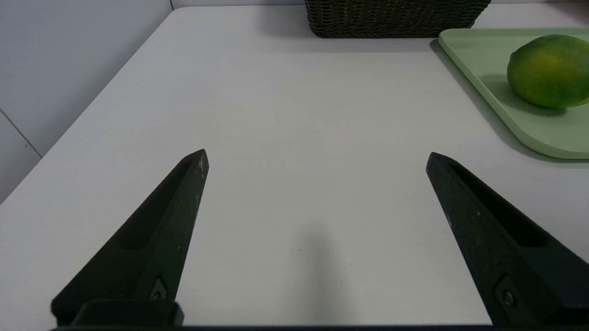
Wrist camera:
I'd like to know the distance between pixel (566, 294) and the lime at (549, 71). Use a full sentence. -> The lime at (549, 71) lies at a distance from pixel (566, 294) of about 29.1 cm.
distance from camera to pixel (24, 226)? Use a full sentence. -> The camera sees pixel (24, 226) at a depth of 20.9 cm.
So which is further, the lime at (549, 71) or pixel (353, 31)? Use a full sentence. -> Between pixel (353, 31) and the lime at (549, 71), the one that lies farther from the camera is pixel (353, 31).
How long would a straight line from pixel (431, 47) to pixel (36, 194) be? Use a full sentence. -> From pixel (431, 47) to pixel (36, 194) it is 47.3 cm.
Pixel (74, 223) is how far from the camera? Use a full sentence. -> The distance from the camera to pixel (74, 223) is 21.0 cm.
distance from camera to pixel (566, 294)? Use a full sentence. -> The distance from the camera to pixel (566, 294) is 6.3 cm.
Pixel (73, 14) — depth? Use a full sentence. -> Looking through the camera, pixel (73, 14) is about 31.5 cm away.
Please compare pixel (431, 47) and pixel (36, 194) and say which is nearer to the camera. Use a full sentence. -> Looking at pixel (431, 47) and pixel (36, 194), the camera sits closer to pixel (36, 194).
